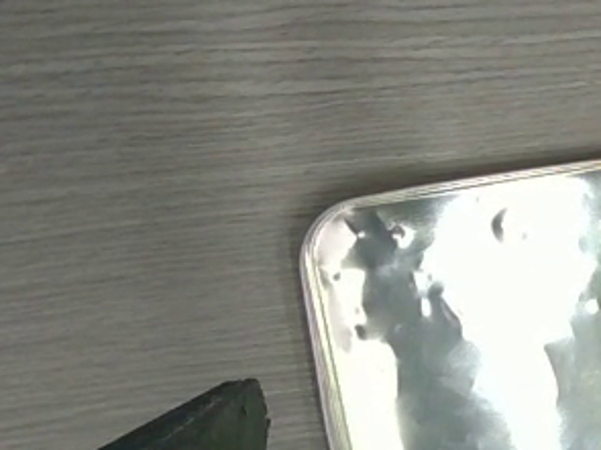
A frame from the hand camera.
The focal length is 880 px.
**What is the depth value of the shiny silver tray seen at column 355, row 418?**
31.6 cm

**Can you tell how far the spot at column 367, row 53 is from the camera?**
29.3 cm

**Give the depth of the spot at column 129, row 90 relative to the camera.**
29.7 cm

